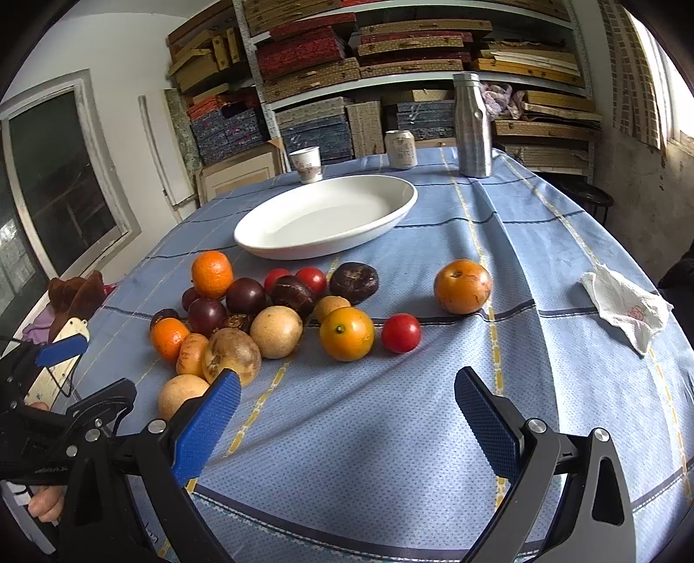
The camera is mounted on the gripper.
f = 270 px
* **breadth of the red cherry tomato at (401, 335):** 26 mm
* **the plain white plate at (331, 215) distance from viewpoint:** 383 mm
* **the red cherry tomato at (401, 335) camera range:** 171 mm
* **straight-line distance the orange-brown round fruit at (463, 284) to the red cherry tomato at (401, 335):** 57 mm
